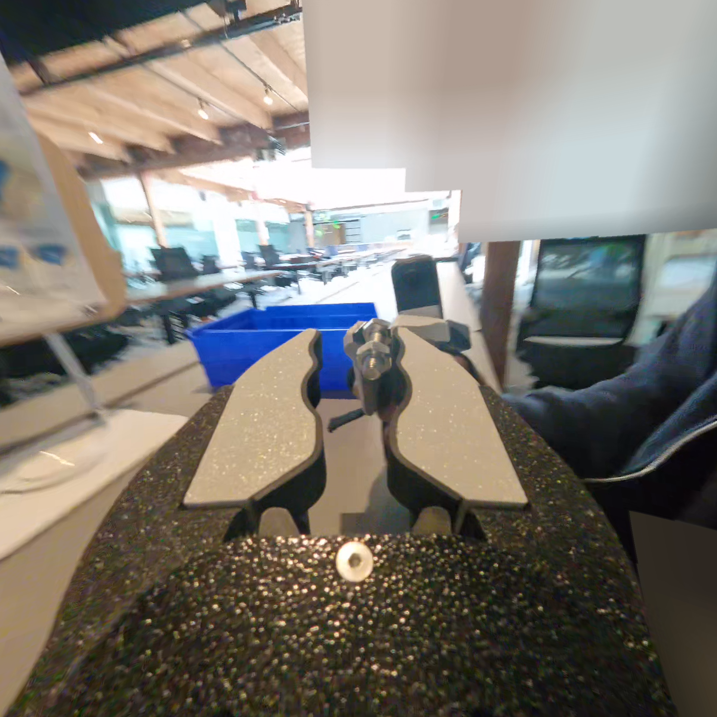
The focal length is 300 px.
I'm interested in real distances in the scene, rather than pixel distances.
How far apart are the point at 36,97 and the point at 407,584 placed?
23.402ft

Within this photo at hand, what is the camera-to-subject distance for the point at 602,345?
4.341 ft

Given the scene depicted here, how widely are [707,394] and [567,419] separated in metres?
0.100

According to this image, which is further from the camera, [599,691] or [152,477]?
[152,477]

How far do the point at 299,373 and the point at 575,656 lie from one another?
83 mm

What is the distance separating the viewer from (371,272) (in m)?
2.244

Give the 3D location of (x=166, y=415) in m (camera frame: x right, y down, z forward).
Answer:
(-0.274, 0.081, 0.430)

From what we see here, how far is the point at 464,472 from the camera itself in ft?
0.220

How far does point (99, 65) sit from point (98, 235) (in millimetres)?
5120

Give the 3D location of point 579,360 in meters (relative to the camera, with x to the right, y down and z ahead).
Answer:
(0.961, 0.011, 1.308)

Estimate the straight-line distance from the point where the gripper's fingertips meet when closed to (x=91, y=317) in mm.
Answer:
416

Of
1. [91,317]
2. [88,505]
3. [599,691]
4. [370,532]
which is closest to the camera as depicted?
[599,691]

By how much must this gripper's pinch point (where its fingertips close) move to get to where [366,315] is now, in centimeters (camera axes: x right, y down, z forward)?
(1.8, -7.8, 48.0)

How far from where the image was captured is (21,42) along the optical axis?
224.8 cm

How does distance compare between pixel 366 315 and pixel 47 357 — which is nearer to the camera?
pixel 366 315

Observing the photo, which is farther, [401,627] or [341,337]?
[341,337]

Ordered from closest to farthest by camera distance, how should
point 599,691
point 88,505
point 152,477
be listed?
point 599,691
point 152,477
point 88,505

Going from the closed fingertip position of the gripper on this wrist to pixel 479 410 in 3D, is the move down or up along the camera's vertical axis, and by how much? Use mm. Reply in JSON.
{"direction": "down", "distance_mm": 26}

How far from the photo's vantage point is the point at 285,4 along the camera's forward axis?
3077mm

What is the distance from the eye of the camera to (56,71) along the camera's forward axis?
375.7 centimetres

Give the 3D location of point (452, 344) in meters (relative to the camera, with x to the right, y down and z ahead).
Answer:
(0.064, -0.010, 0.205)

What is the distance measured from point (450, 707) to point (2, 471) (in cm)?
50.6

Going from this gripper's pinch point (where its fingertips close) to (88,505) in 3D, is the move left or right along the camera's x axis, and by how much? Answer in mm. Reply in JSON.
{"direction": "left", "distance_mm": 254}

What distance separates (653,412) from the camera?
0.289 metres

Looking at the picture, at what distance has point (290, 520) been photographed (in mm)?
58

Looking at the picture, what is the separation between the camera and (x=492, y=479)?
66mm

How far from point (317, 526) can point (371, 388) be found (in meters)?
0.139
